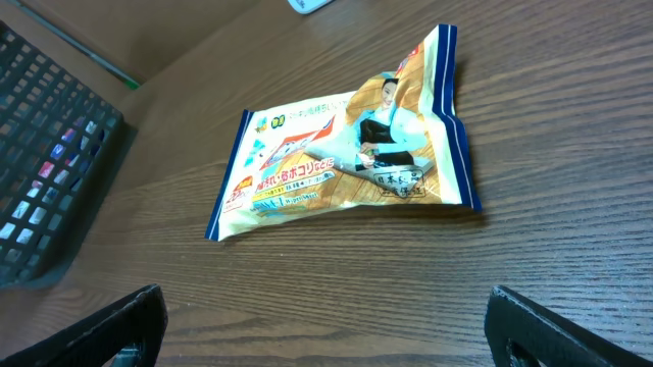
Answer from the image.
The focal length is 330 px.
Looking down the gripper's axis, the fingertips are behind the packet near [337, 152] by 12cm.
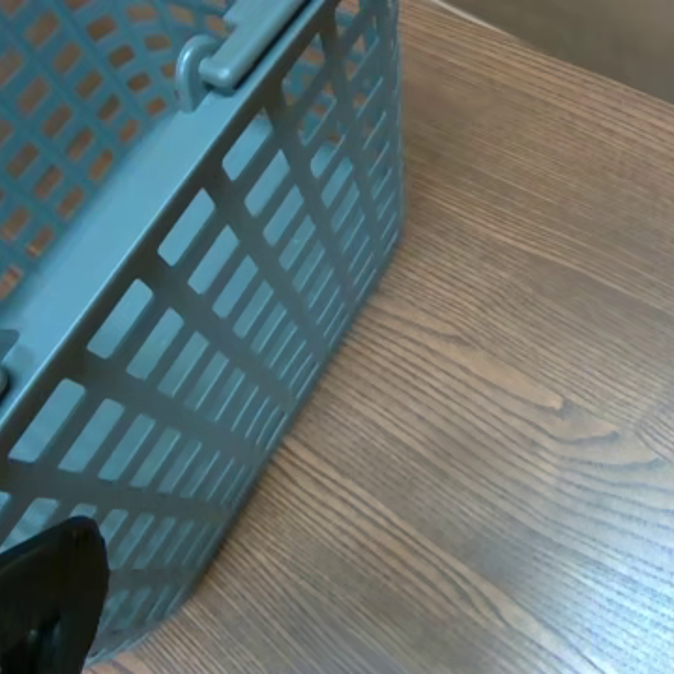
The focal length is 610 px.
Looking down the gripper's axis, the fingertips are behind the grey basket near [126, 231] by 8cm.
